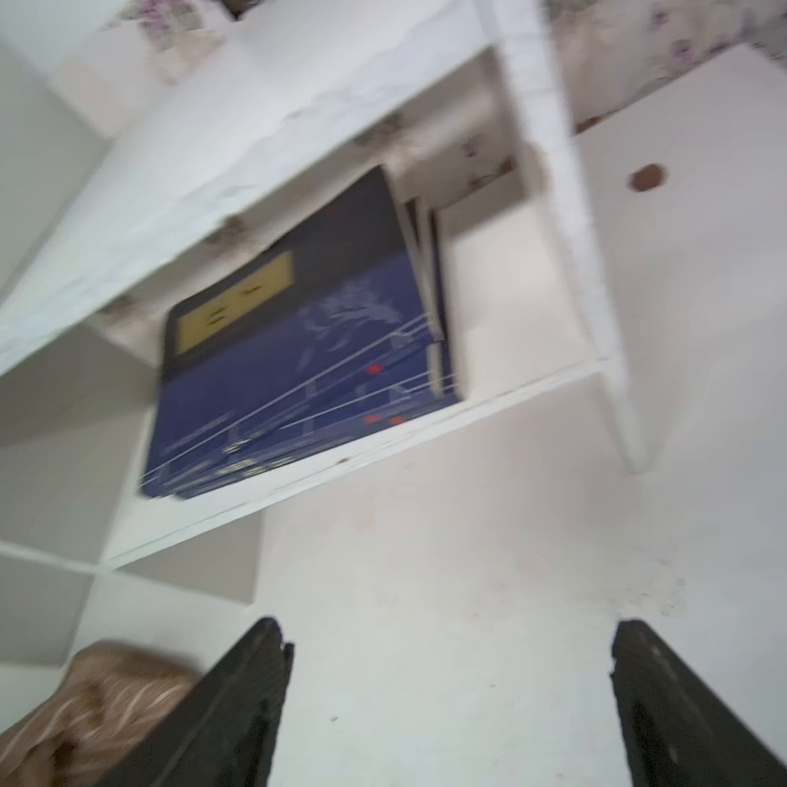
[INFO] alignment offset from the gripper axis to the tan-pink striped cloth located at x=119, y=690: Left by 24.4 cm; down by 24.9 cm.
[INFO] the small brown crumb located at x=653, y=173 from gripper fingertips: 41.4 cm.
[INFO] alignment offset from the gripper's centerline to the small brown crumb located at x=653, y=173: Right by 18.4 cm; up by 7.5 cm.
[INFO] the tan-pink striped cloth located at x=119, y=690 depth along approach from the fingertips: 14.0 cm.
